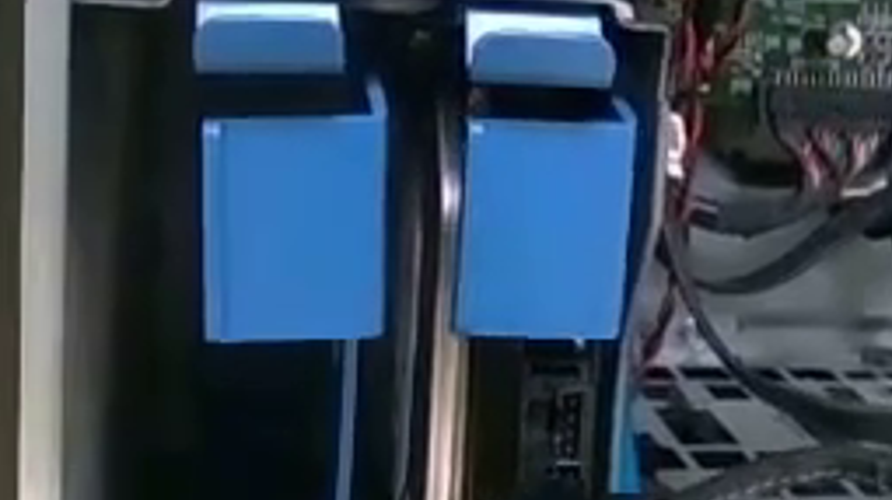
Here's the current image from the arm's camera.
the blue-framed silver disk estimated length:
38 mm
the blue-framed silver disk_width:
20 mm
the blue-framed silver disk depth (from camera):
163 mm
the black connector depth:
173 mm
